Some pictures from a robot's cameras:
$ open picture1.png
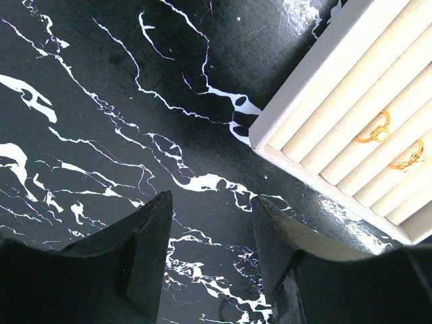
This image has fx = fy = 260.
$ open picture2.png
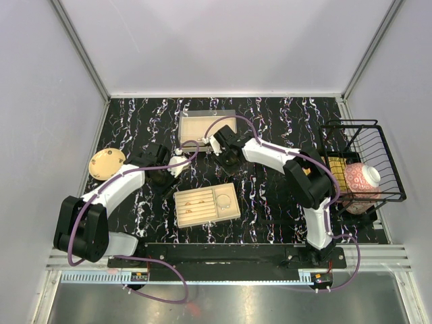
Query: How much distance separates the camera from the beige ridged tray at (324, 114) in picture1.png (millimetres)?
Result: 147 millimeters.
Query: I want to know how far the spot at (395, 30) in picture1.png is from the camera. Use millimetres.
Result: 125 millimeters.
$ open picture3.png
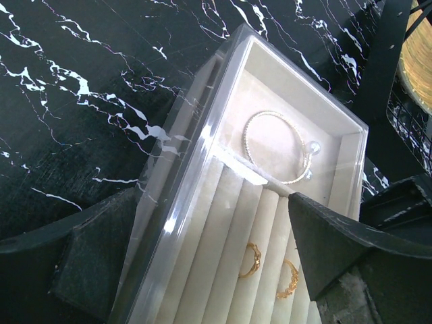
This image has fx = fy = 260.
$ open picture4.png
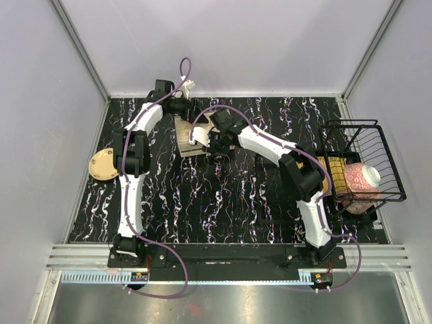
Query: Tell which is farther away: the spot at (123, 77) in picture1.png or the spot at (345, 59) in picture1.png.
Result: The spot at (123, 77) in picture1.png.
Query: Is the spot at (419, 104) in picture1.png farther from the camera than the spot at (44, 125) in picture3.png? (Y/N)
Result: N.
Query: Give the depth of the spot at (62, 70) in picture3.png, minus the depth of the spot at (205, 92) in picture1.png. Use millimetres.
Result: 47 millimeters.
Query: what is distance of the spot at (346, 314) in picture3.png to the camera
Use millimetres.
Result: 86 millimeters.
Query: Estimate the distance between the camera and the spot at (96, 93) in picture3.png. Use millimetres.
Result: 213 millimeters.
